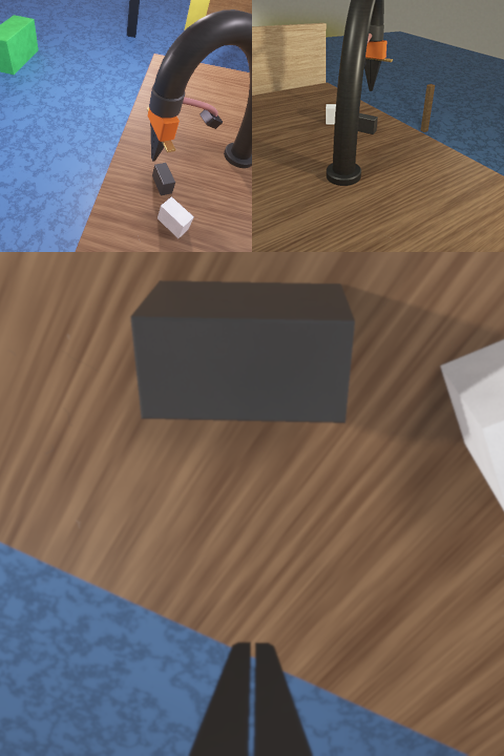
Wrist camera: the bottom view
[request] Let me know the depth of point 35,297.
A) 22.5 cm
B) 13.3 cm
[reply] A) 22.5 cm
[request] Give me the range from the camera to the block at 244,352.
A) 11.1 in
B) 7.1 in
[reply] B) 7.1 in
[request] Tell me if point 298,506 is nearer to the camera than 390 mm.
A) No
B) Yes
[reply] B) Yes
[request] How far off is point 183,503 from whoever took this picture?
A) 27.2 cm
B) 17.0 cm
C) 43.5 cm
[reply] A) 27.2 cm
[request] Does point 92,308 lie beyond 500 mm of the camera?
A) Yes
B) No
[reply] B) No
